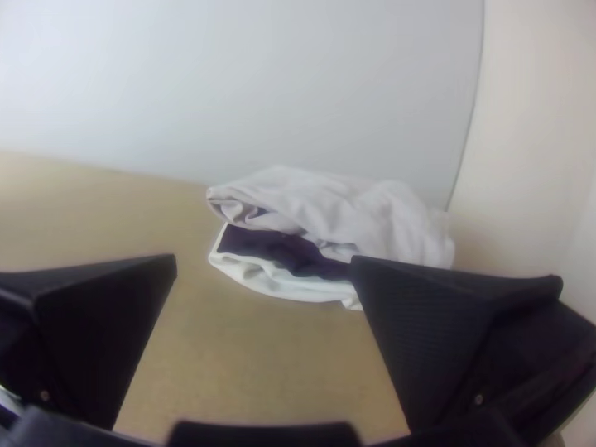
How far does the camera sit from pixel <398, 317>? 81 mm
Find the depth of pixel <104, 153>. 692 mm
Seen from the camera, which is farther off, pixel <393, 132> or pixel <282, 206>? pixel <393, 132>
